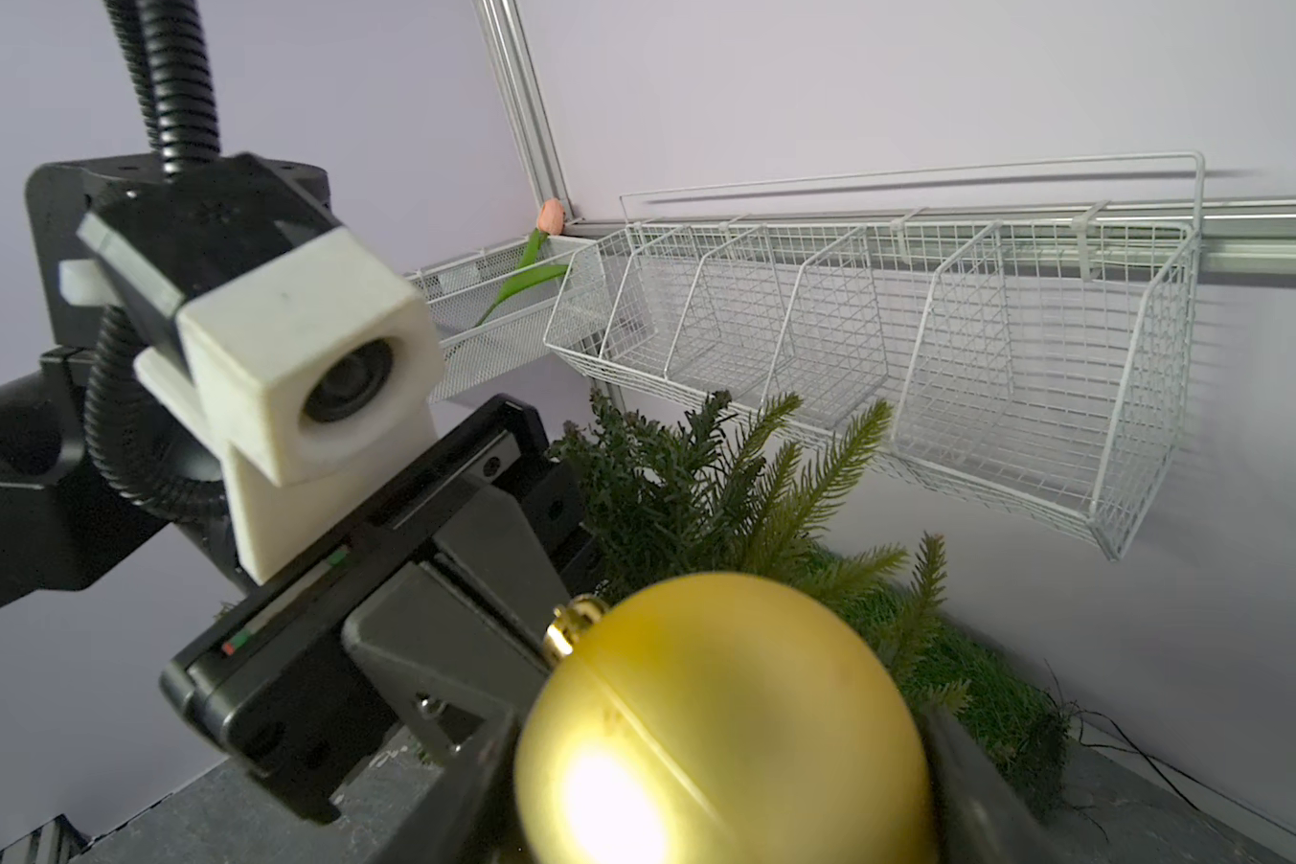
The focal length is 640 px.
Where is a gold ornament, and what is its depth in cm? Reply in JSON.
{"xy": [719, 768], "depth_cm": 6.8}
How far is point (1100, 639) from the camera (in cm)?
49.8
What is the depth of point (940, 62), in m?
0.419
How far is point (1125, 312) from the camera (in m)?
0.388
